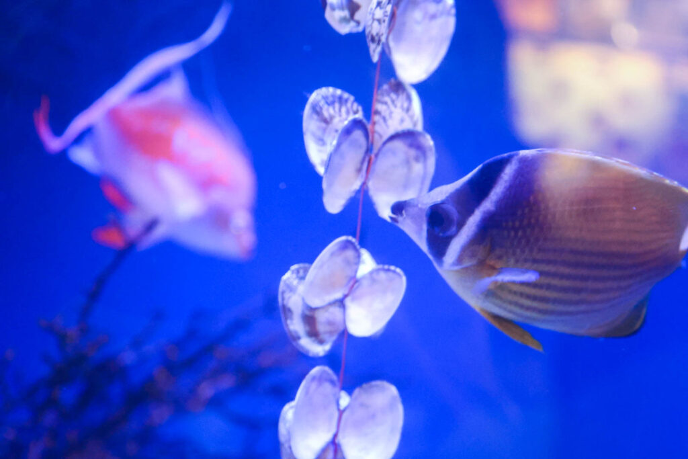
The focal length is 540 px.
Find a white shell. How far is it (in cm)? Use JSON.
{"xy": [346, 165], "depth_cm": 19.0}
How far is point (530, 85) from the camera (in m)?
0.22
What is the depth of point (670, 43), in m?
0.19
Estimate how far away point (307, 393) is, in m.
0.20
